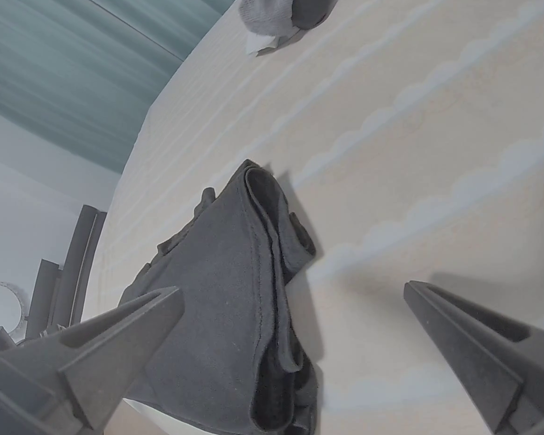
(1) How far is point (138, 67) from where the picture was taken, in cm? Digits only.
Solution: 138.7
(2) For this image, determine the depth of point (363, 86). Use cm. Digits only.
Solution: 16.3
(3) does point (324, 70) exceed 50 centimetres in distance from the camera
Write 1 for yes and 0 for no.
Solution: 0
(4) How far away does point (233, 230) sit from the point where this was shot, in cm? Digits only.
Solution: 19.2
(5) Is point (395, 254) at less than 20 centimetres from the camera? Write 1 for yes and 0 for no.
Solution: 1
